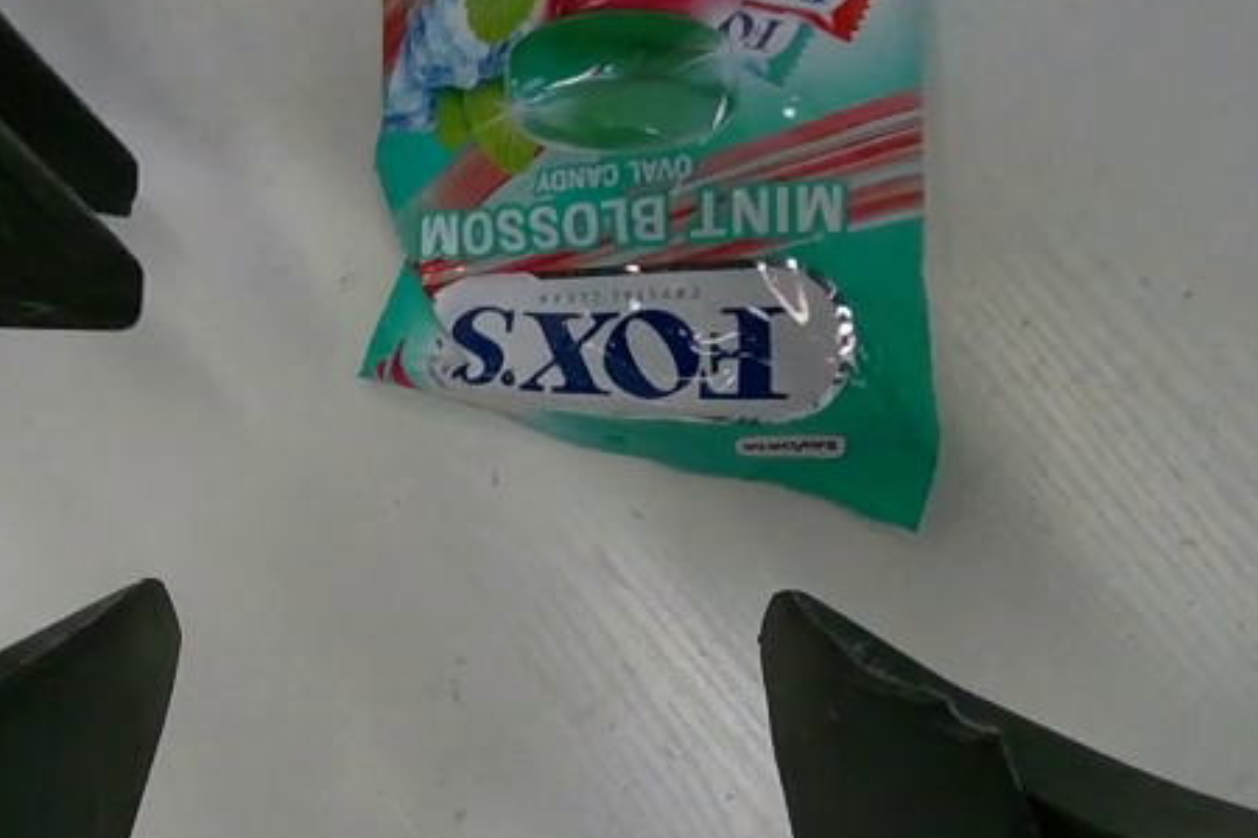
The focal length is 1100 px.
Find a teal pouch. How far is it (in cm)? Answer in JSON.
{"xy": [652, 143], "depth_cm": 23.3}
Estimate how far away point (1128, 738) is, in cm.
23.2
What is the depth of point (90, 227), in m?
0.19
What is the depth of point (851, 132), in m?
0.22
